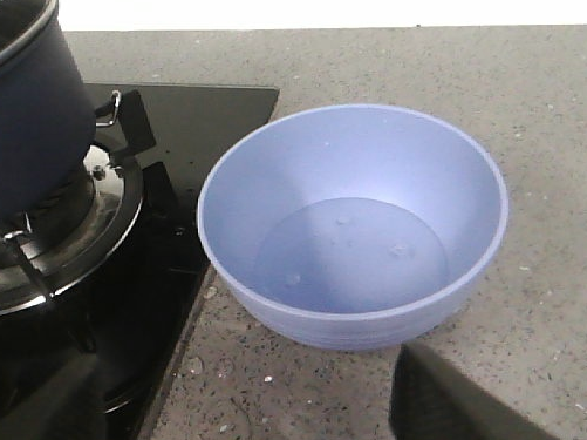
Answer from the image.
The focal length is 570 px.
Measured across, the bowl comes to 13.8cm.
The range from the camera to the bowl is 34.7cm.
